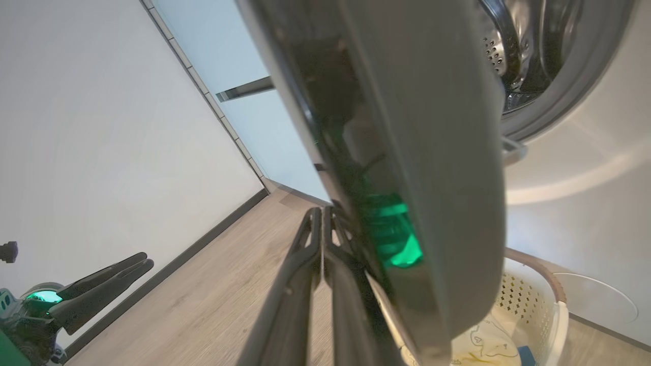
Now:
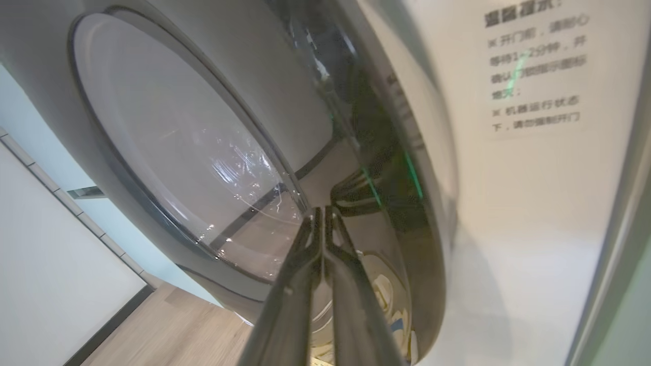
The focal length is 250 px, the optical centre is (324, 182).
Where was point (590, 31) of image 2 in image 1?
out of view
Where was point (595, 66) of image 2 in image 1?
out of view
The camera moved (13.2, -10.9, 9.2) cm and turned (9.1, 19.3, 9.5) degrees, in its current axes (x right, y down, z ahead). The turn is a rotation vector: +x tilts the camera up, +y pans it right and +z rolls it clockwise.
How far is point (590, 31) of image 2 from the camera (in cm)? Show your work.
Match in image 1: out of view, so can't triangulate
Estimated depth ≈ 5.7 cm
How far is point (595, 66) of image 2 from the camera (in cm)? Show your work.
Match in image 1: out of view, so can't triangulate
Estimated depth ≈ 6.0 cm
